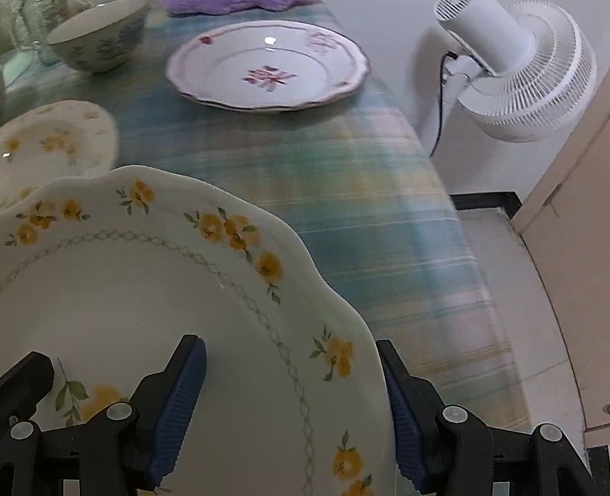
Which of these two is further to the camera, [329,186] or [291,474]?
[329,186]

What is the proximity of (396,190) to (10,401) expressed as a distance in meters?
0.241

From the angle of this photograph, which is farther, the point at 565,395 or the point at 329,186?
the point at 565,395

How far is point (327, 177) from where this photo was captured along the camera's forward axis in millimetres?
231

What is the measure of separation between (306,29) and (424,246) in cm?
25.5

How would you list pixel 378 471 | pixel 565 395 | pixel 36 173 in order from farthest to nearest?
pixel 565 395
pixel 36 173
pixel 378 471

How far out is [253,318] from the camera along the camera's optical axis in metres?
0.117

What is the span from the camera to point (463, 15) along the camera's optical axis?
366mm

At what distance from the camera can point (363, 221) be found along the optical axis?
0.214 m

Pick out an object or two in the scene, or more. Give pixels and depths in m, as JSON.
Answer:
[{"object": "red-flowered plate", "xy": [268, 67], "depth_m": 0.299}, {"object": "white fan", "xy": [517, 64], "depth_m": 0.407}, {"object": "round yellow-flowered plate", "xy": [24, 165], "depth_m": 0.219}]

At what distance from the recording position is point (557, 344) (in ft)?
2.954

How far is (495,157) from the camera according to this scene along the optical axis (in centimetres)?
92.6

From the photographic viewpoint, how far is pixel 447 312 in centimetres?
18.5

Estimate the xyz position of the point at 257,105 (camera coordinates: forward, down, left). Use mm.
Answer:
(223, -98, 32)

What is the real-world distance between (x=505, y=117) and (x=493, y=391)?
437mm

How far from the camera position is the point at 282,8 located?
0.399 metres

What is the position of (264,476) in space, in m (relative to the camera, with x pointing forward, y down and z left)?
(0.096, 0.076, 0.012)

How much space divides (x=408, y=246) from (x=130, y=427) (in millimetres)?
180
